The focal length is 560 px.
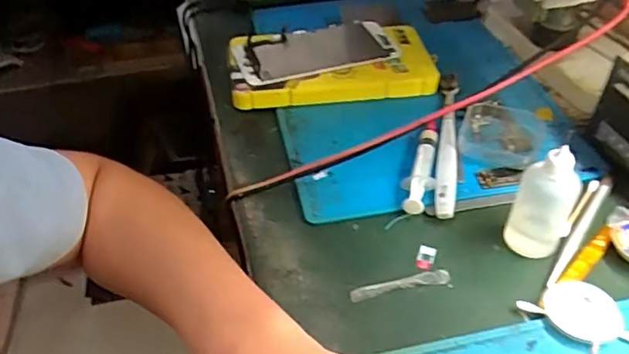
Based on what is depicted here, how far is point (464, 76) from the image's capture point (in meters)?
0.612

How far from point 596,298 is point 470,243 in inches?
3.33

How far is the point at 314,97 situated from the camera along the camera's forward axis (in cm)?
50.4

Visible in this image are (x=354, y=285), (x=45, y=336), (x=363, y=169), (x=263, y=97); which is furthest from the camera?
(x=45, y=336)

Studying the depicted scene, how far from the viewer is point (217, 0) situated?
2.210 ft

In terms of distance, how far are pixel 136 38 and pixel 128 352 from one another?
664mm

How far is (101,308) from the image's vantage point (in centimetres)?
123.9

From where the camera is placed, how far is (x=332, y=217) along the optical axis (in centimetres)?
41.1

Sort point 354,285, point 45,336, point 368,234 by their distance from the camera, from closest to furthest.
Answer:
point 354,285
point 368,234
point 45,336

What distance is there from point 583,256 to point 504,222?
0.055 metres

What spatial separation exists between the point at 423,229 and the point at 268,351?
17.3 cm

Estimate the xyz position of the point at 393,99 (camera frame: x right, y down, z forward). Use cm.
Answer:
(7.3, -7.2, 51.3)

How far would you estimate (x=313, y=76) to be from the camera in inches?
19.94

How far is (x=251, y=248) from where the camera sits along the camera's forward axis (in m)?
0.392

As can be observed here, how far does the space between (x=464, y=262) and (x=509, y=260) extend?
0.032 meters

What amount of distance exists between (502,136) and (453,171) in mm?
65

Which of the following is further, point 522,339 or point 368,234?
point 368,234

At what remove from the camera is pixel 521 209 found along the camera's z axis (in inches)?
14.95

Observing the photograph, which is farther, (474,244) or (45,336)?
(45,336)

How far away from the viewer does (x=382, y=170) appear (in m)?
0.442

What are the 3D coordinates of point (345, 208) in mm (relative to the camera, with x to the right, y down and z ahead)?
(23, 23, 413)

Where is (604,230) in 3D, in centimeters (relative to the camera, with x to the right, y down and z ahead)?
(20.5, 3.8, 39.3)

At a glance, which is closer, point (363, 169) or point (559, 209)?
point (559, 209)
